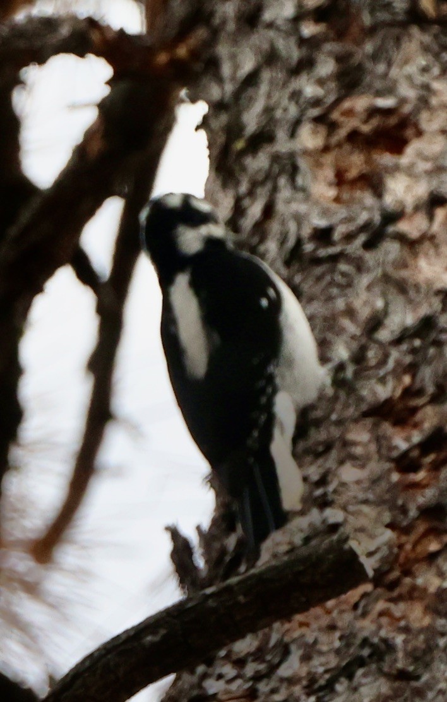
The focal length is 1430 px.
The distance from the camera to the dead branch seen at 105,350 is 76.4 centimetres.
